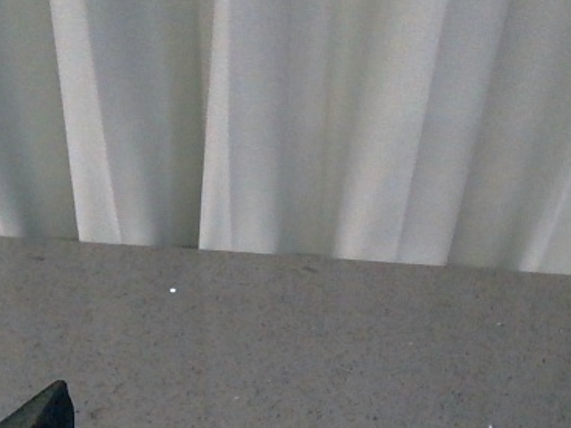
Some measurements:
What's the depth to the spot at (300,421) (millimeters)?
449 mm
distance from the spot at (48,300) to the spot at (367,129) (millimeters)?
343 mm
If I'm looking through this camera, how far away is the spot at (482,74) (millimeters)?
568 mm
